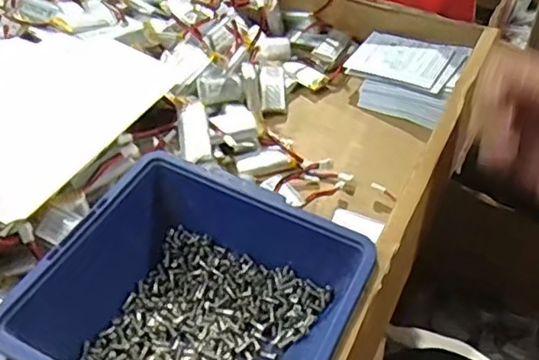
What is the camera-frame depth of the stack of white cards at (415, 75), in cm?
45.9
